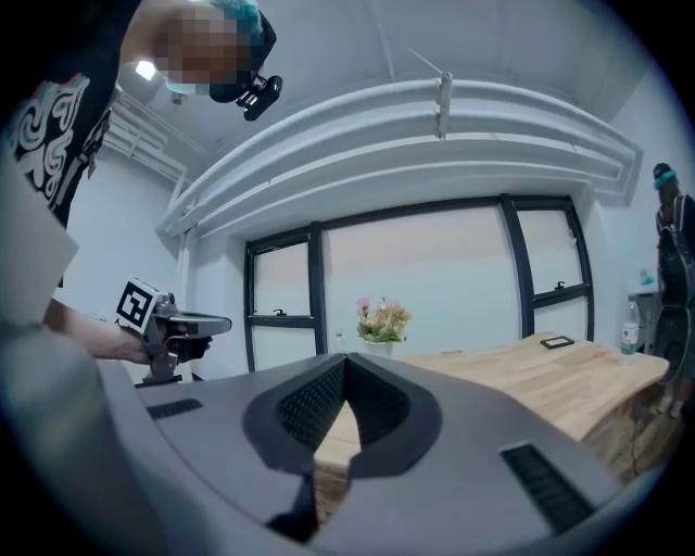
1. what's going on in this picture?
a wide fisheye view from a gripper shows a room with a wooden table, flowers, windows, pipes near the ceiling and a couple of people.
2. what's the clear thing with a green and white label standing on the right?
it's a plastic bottle.
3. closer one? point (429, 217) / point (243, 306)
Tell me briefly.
Point (429, 217) is nearer the lens.
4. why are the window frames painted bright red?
they're black, not red
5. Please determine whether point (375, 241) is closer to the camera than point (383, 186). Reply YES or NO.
NO
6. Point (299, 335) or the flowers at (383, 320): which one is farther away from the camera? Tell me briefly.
Looks like point (299, 335).
